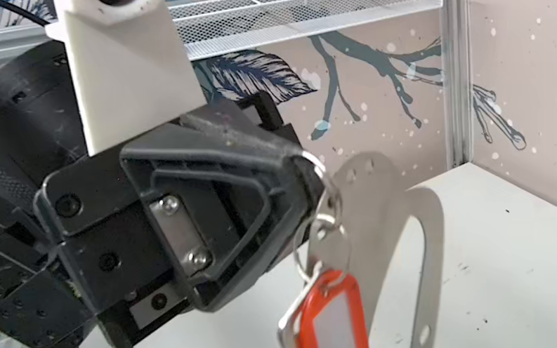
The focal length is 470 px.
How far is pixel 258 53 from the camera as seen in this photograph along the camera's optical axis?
771 millimetres

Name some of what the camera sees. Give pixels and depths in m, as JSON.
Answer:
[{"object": "red-orange tag", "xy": [336, 346], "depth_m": 0.134}]

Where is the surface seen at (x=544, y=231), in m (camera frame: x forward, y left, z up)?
(0.667, -0.408, -0.084)

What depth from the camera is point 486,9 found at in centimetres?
77.8

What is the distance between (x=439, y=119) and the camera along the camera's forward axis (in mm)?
924

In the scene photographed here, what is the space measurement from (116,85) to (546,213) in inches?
28.15

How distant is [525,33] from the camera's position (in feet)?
2.349

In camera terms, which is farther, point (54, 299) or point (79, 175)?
point (54, 299)

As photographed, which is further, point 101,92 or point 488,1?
point 488,1

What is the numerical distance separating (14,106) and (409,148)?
772 millimetres

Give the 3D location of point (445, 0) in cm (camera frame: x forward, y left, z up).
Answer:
(82.3, -31.3, 30.5)

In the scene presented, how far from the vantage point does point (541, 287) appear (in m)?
0.576

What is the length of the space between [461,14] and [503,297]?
19.80 inches

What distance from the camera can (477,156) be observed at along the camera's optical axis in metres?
0.917

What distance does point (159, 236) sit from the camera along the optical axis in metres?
0.187

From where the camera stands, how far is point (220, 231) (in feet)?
0.597

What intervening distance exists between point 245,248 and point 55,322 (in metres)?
0.173

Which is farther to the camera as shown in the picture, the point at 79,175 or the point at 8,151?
the point at 8,151
